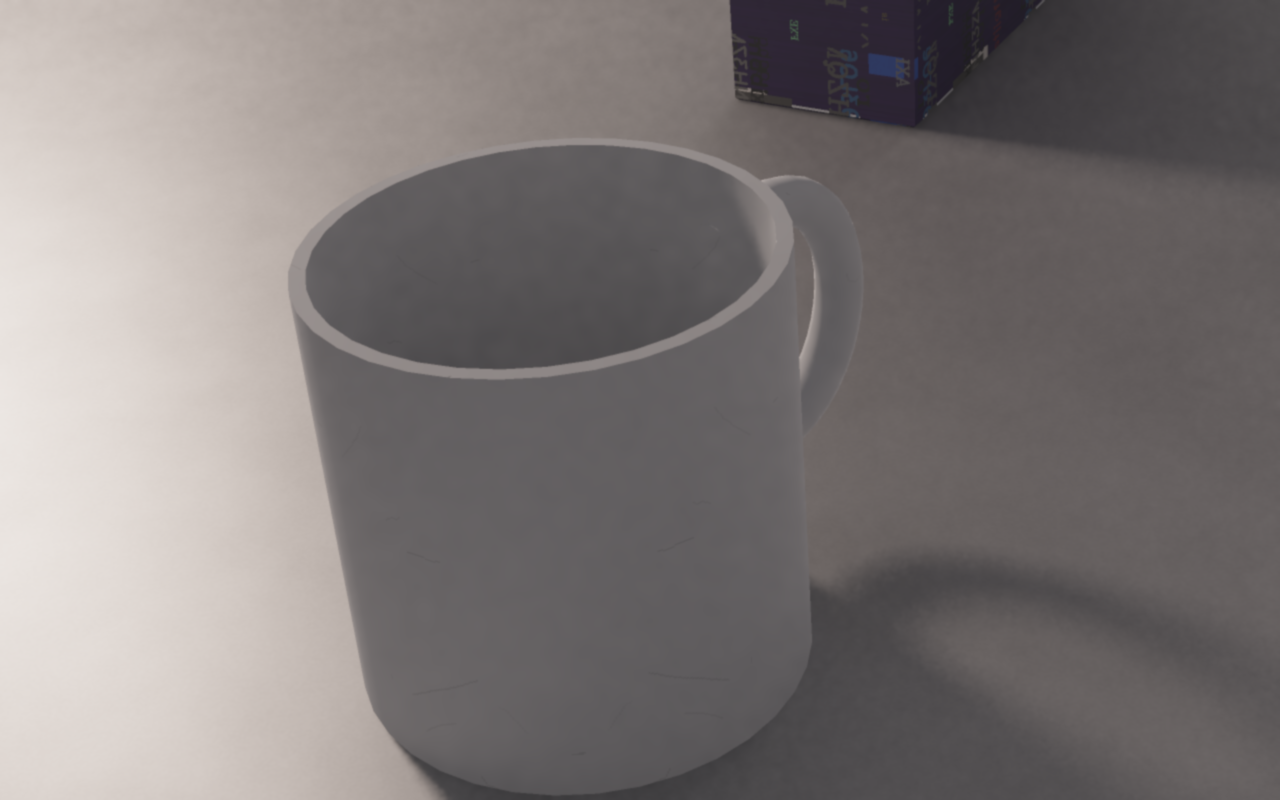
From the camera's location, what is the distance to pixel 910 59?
576 mm

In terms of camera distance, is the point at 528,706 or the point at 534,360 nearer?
the point at 528,706

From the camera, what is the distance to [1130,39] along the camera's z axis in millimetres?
629

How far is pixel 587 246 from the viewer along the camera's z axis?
0.402 metres

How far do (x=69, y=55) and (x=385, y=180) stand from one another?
34.4 cm

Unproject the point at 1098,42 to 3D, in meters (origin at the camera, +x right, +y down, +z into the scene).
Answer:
(0.140, -0.109, 0.629)

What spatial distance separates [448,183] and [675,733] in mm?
112

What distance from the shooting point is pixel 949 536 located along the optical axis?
0.422m

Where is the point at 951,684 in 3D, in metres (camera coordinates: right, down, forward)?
(0.058, 0.053, 0.383)

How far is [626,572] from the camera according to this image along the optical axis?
1.121 feet

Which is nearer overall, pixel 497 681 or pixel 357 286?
pixel 497 681

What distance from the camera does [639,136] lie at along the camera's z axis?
0.598 m

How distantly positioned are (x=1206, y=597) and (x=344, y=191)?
0.284m

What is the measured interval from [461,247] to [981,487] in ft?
0.402

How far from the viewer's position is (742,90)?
2.004ft

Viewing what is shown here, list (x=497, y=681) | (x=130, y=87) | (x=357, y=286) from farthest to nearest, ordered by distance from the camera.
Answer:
1. (x=130, y=87)
2. (x=357, y=286)
3. (x=497, y=681)

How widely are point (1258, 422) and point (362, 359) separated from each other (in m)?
0.215

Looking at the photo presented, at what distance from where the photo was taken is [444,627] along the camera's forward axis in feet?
1.155

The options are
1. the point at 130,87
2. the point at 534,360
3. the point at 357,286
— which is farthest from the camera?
the point at 130,87

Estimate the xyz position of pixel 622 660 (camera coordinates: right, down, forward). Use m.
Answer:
(-0.003, 0.044, 0.351)

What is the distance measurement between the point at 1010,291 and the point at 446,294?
0.542ft

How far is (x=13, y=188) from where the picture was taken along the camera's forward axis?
602 mm
